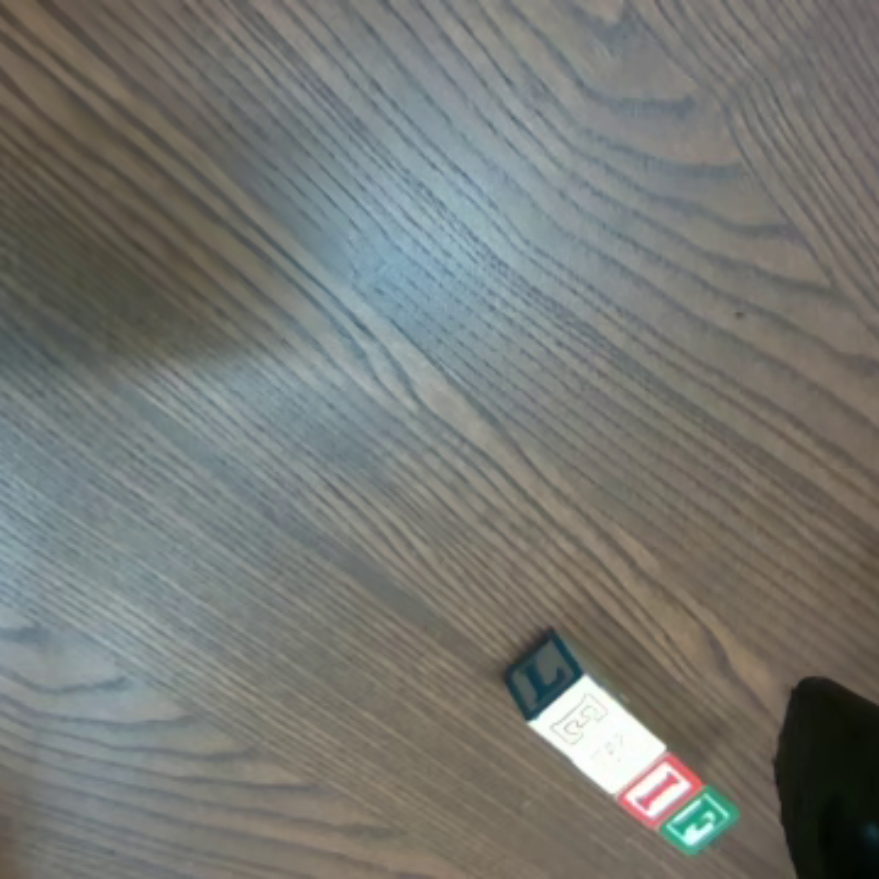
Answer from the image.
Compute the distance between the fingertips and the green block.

12.4 in

